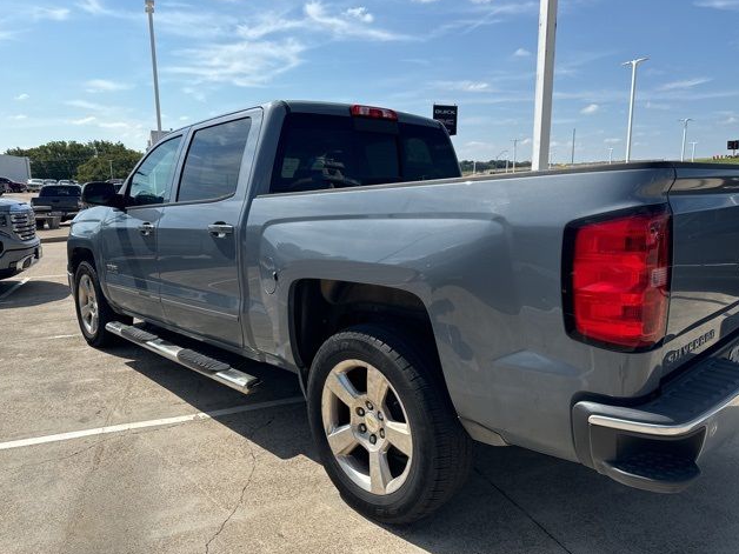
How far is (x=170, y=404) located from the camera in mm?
4265

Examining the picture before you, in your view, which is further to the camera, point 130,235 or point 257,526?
point 130,235

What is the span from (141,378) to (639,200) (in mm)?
4359

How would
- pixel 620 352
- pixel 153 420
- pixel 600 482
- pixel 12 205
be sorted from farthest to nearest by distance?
pixel 12 205, pixel 153 420, pixel 600 482, pixel 620 352

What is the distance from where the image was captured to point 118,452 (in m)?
3.47

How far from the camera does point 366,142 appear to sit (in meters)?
3.85

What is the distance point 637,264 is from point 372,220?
110cm

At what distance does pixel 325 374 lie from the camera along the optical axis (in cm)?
275

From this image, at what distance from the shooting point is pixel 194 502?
2.89m

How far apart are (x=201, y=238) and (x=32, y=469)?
1.68 meters

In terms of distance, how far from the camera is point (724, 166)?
2209 millimetres

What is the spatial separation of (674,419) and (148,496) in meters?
2.53

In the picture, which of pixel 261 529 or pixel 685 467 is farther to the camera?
pixel 261 529

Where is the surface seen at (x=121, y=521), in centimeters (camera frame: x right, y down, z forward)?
(-121, 119, 273)

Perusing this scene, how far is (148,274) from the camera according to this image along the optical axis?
14.2ft

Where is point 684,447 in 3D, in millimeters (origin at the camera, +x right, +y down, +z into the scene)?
(1021, 553, 1819)

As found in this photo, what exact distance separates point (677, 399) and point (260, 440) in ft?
8.29

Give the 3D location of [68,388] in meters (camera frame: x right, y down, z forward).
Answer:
(-2.49, 0.92, 4.63)

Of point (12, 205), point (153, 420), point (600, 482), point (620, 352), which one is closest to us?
point (620, 352)

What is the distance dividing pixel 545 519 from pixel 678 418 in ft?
3.75

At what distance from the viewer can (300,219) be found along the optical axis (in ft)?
9.32

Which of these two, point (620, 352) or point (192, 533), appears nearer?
point (620, 352)

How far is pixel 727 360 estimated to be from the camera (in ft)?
7.38
